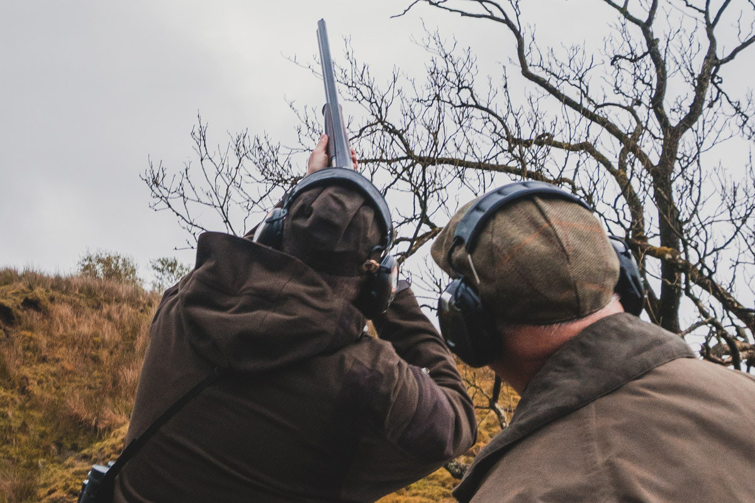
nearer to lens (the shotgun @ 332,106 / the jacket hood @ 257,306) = jacket hood
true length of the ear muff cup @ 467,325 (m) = 0.1
